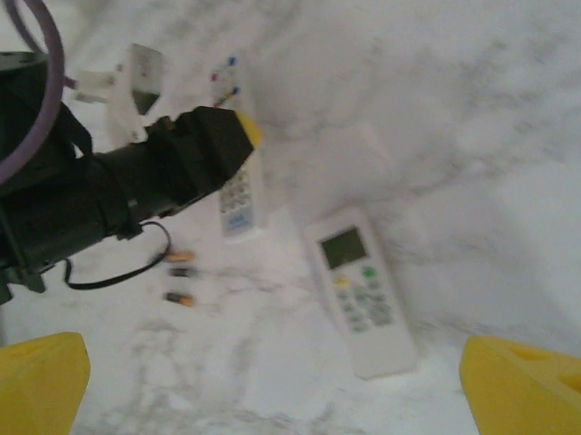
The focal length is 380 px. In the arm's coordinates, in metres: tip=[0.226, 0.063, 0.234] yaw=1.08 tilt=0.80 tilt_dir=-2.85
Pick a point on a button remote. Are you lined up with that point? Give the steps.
Button remote: at (238, 194)
Going straight down, the gripper lands at: (457, 284)
Error right in the image ≈ -0.160 m
Error up in the image ≈ 0.072 m
Image right, in the arm's axes = (cos(yaw), sin(yaw)) = (cos(1.08), sin(1.08)) = (0.471, 0.882)
Image up, in the arm's axes = (-sin(yaw), cos(yaw)) = (-0.882, 0.471)
Move = error right × image right + error up × image up = -0.160 × (0.471, 0.882) + 0.072 × (-0.882, 0.471) = (-0.139, -0.107) m
New position = tip + move = (0.226, 0.063) + (-0.139, -0.107) = (0.087, -0.044) m
Distance to move = √((-0.139)² + (-0.107)²) = 0.175 m
Lined up (within 0.02 m)? 0.175 ≥ 0.02, so no
